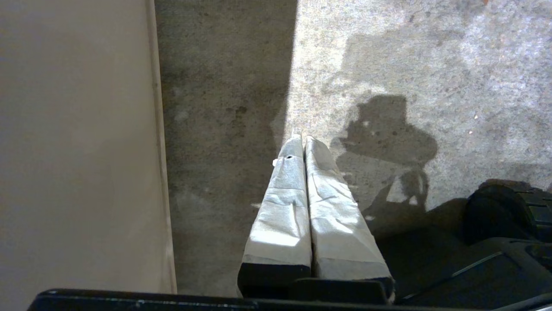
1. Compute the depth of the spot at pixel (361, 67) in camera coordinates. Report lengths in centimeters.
39.6
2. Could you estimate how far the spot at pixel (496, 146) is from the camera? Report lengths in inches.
16.8
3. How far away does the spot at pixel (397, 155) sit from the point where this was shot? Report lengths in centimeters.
44.4
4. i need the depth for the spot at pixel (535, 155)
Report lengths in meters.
0.429
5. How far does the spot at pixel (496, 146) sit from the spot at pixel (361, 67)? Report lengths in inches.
9.7
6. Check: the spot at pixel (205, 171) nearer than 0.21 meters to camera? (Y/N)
N
